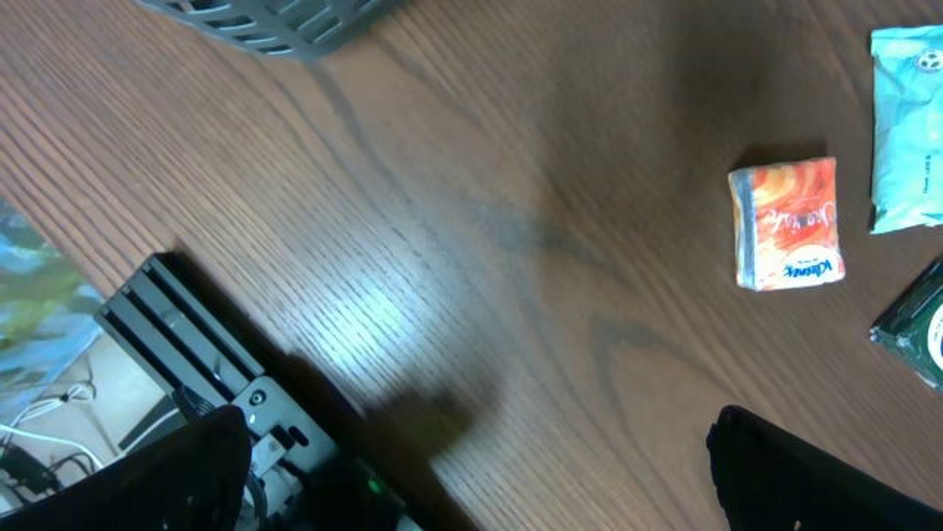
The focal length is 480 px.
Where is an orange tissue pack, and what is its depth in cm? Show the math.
Location: (784, 193)
Opposite edges: (780, 165), (792, 287)
Size in pixels = sqrt((792 - 780)^2 + (287 - 165)^2) = 123 px
True size: about 7.1 cm
Depth = focal length * true size / size in pixels = 480 * 7.1 / 123 = 27.7 cm
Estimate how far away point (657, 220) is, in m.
0.31
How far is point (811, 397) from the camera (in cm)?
31.0
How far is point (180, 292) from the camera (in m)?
0.31
